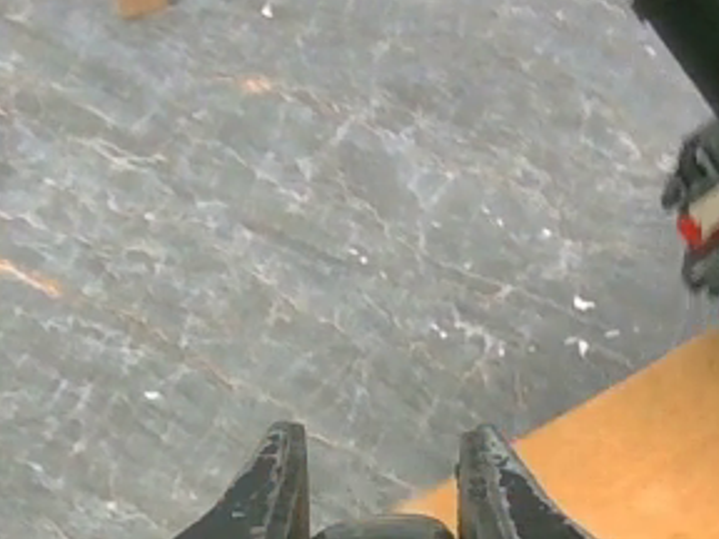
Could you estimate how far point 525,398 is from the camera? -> Approximately 21.4 inches.
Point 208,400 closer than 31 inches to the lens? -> yes
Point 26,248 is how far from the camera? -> 23.4 inches from the camera.
